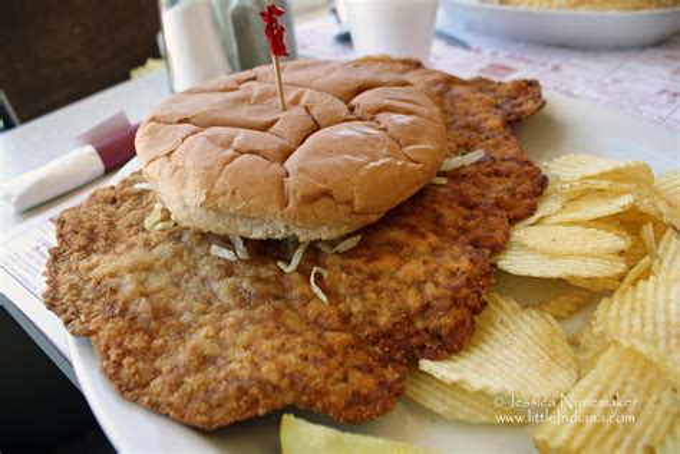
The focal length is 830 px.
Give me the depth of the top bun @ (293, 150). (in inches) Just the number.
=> 12.0
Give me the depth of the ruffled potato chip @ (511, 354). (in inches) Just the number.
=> 10.9
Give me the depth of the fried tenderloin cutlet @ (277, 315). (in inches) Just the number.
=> 11.2
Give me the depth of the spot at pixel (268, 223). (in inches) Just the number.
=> 11.5
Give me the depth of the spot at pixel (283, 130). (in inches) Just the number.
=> 12.3
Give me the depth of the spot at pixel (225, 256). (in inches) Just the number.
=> 11.9
